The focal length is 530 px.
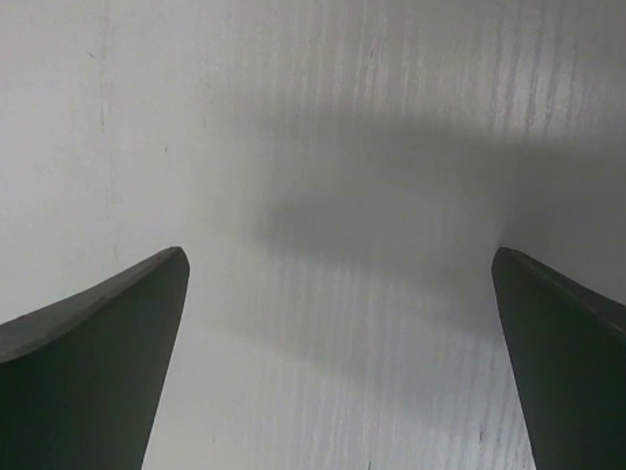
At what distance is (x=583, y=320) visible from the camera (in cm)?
9.9

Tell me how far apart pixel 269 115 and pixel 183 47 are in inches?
1.67

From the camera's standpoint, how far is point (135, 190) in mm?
217

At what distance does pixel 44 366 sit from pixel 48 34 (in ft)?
0.603

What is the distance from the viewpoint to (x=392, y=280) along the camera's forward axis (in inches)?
6.81

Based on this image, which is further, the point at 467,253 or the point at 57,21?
the point at 57,21

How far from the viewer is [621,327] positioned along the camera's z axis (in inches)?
3.66

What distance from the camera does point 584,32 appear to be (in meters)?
0.130

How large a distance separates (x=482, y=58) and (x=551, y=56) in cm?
1.8

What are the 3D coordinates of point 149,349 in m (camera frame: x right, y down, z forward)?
(-0.038, 0.026, 0.127)

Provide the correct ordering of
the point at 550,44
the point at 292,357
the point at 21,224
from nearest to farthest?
the point at 550,44 → the point at 292,357 → the point at 21,224

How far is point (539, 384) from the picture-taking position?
118mm

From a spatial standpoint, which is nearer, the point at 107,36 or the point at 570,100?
the point at 570,100

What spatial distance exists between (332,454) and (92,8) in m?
0.193

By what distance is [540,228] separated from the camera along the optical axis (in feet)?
0.481

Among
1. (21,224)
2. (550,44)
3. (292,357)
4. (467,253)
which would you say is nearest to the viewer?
(550,44)

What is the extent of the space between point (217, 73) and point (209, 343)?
0.347 feet

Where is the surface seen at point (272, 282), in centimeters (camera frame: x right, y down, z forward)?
(-1.5, 1.7, 19.6)

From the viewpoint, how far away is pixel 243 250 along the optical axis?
0.651ft

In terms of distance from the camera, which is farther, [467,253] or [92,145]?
[92,145]

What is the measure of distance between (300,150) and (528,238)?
7.7 centimetres

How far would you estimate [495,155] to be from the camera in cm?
14.7

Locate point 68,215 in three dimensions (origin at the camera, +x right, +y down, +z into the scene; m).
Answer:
(-0.108, -0.009, 0.241)
